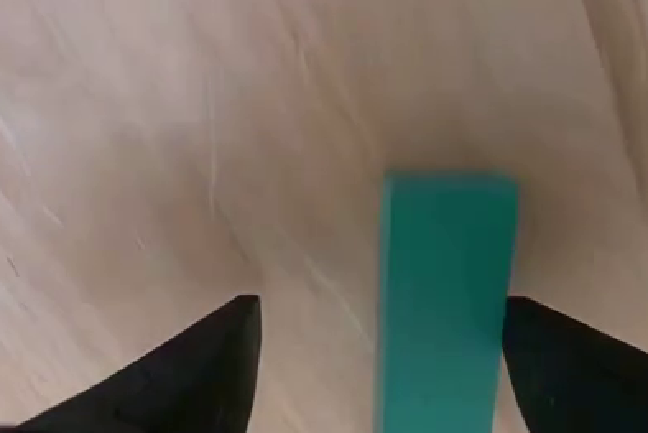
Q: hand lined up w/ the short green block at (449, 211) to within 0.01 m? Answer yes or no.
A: No
